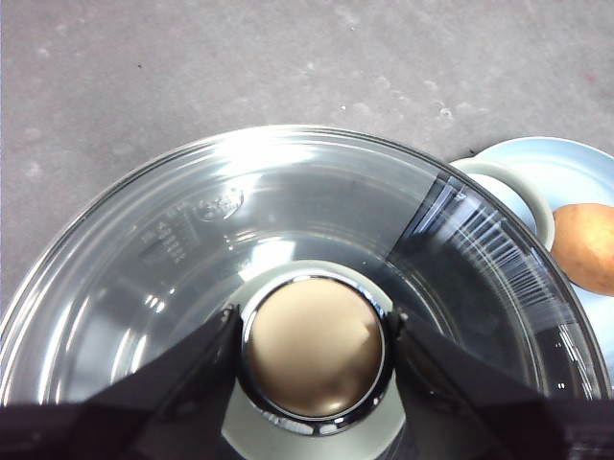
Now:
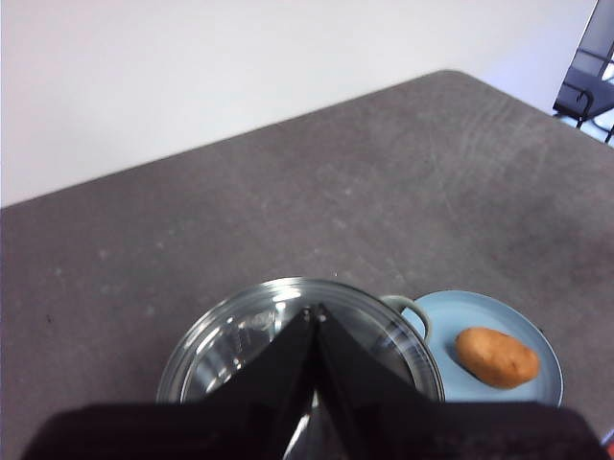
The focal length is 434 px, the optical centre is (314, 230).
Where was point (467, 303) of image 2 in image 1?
[554, 155]
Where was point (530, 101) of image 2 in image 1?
out of view
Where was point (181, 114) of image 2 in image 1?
out of view
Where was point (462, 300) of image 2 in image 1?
[548, 151]
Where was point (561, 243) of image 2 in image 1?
out of view
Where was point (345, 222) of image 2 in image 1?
[358, 16]
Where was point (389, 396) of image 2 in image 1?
on the gripper
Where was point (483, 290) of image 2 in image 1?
[574, 133]
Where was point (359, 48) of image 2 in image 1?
out of view
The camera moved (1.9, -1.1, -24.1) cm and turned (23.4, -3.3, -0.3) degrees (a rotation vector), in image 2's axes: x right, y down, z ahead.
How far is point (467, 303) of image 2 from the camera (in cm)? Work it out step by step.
In image 1: (554, 155)
Lens distortion: small
With the camera's turn undone = (554, 155) rotated by (-23.4, 3.3, 0.3) degrees = (592, 337)
Shift in x = 592 - 467 = 125 px
Pixels from centre = 592 - 314 = 278 px
Depth = (focal length * move right - pixels from centre * move ahead) / shift = (434 * 1.9 - 278 * (-24.1)) / 125 = (824.6 - (-6699.8)) / 125 = 7524.4 / 125 = 60.2 cm
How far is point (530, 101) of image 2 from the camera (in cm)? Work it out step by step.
In image 1: out of view, so can't triangulate
Depth by eye ≈ 159.8 cm
